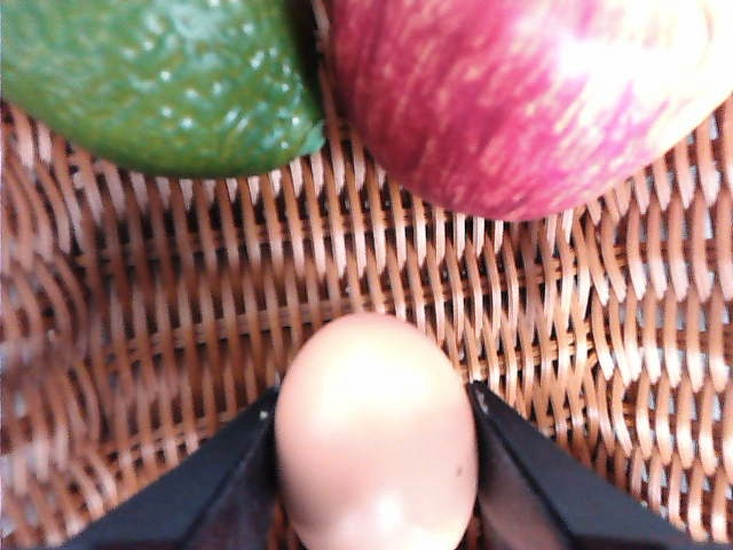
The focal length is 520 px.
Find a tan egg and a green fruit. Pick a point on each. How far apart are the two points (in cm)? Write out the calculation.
Tan egg: pixel (375, 434), depth ~ 9.2 cm
Green fruit: pixel (191, 88), depth ~ 8.2 cm
Offset across the image ~ 6.4 cm
Depth offset = 9.2 - 8.2 = 1.0 cm
Total distance = sqrt(offset across the image**2 + depth offset**2) = sqrt(6.4**2 + 1.0**2) = 6.5 cm
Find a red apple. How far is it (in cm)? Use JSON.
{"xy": [507, 109], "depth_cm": 7.1}
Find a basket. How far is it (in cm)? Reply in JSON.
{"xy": [164, 298], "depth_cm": 12.7}
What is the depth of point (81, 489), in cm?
11.9
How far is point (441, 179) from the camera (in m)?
0.090
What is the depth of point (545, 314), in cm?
14.3
